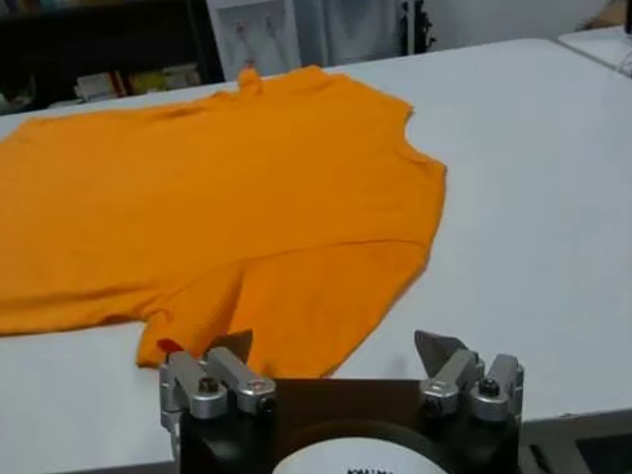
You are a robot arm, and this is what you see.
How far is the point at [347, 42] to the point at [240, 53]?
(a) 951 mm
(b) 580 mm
(b) 580 mm
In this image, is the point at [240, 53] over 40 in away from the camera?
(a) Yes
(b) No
(a) Yes
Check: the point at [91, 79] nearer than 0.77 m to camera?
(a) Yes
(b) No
(b) No
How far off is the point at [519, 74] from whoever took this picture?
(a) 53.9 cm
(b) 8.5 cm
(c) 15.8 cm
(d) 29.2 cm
(a) 53.9 cm
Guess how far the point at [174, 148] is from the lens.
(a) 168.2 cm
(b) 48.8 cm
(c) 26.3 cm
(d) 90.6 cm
(b) 48.8 cm
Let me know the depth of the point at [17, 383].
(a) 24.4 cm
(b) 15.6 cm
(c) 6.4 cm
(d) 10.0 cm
(a) 24.4 cm
